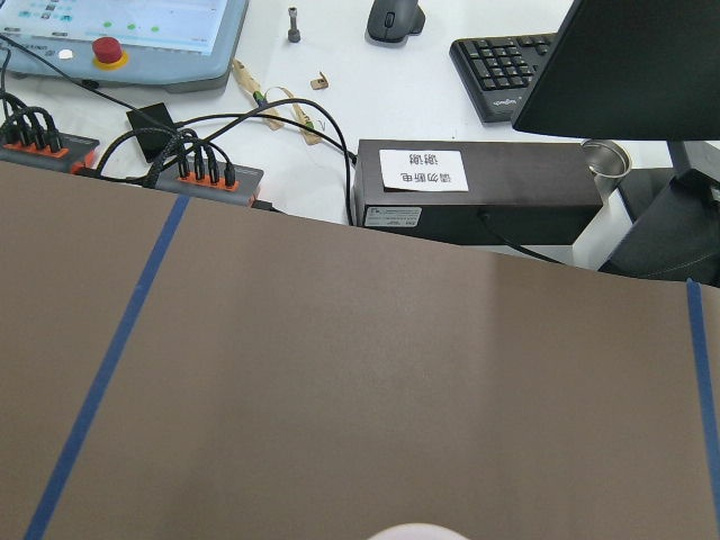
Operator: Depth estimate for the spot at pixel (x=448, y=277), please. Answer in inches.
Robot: The depth is 15.4 in.
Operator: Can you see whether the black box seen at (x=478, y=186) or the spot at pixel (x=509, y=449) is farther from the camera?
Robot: The black box seen at (x=478, y=186) is further away.
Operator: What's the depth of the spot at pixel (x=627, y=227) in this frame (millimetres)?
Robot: I'd estimate 562 mm.
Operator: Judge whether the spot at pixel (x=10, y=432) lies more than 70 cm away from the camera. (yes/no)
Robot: No.
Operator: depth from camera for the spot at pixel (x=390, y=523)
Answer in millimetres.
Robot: Somewhere near 302 mm.
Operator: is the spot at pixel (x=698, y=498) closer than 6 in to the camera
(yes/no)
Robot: No.
